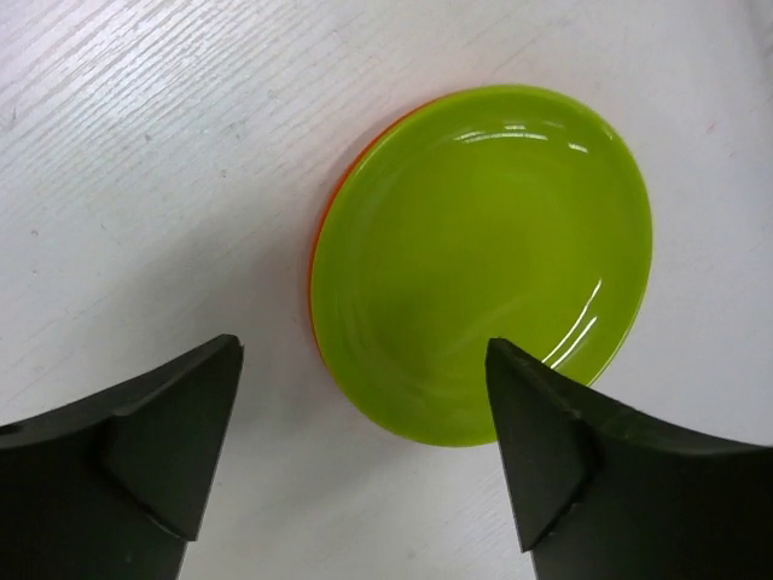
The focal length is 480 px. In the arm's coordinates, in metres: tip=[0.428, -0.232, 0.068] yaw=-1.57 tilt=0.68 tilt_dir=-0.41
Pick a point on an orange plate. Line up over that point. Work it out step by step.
Orange plate: at (311, 266)
Where the gripper would land: (333, 311)
Gap right in the image ≈ -0.008 m
Gap up in the image ≈ 0.018 m
Image right, in the arm's axes = (cos(yaw), sin(yaw)) = (cos(-1.57), sin(-1.57)) = (0.001, -1.000)
Image up, in the arm's axes = (-sin(yaw), cos(yaw)) = (1.000, 0.001)
Move = gap right × image right + gap up × image up = -0.008 × (0.001, -1.000) + 0.018 × (1.000, 0.001) = (0.018, 0.008) m
Goal = tip + move = (0.428, -0.232) + (0.018, 0.008) = (0.446, -0.224) m
Distance to move = √(0.018² + 0.008²) = 0.01970 m
Lined up before the move (within 0.02 m)? 0.01970 < 0.02, so yes
